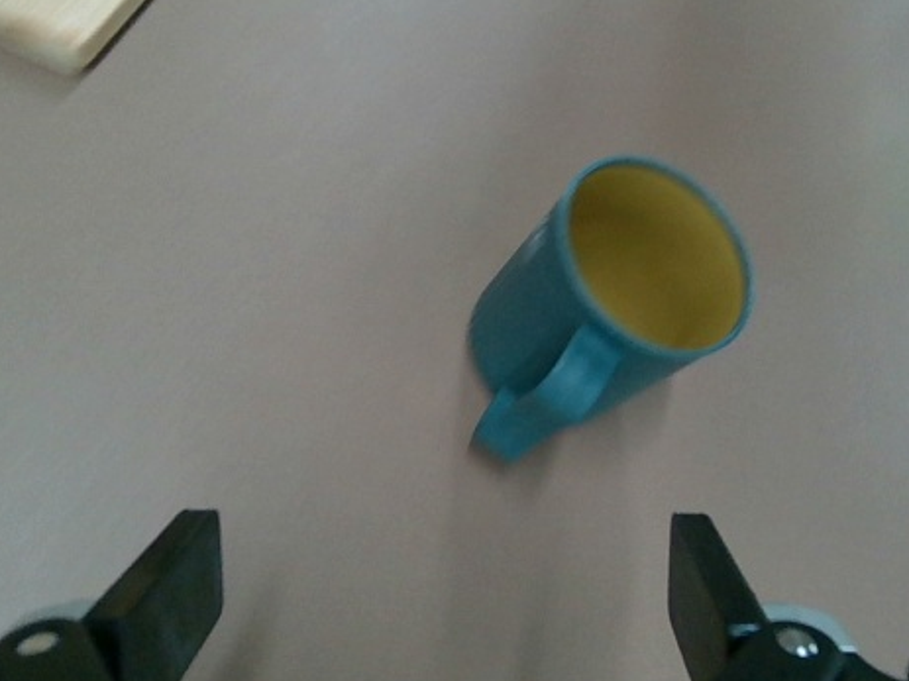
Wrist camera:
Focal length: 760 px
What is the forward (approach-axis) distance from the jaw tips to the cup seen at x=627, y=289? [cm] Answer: about 16.2 centimeters
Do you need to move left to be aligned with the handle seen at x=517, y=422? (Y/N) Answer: N
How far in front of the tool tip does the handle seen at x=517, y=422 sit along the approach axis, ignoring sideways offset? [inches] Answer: about 4.2 inches
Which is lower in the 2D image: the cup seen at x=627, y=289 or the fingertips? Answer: the fingertips
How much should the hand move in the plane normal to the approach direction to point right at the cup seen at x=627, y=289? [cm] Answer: right 6.6 centimeters; up 2.7 centimeters
